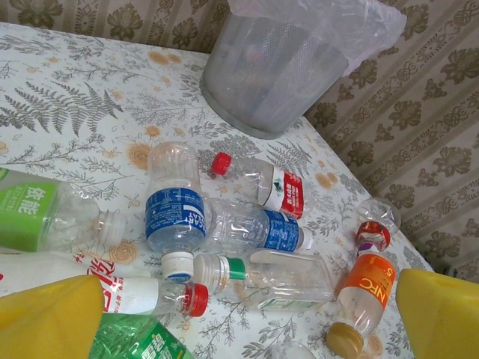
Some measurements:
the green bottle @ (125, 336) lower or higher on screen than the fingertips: Lower.
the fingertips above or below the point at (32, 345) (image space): Above.
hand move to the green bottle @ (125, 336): 86 mm left, 120 mm down, 68 mm forward.
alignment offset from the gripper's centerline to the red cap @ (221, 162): 32 mm left, 87 mm down.
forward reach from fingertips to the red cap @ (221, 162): 314 mm.
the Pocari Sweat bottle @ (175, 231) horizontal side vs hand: Left.
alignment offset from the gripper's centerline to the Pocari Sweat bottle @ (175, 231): 68 mm left, 98 mm down.
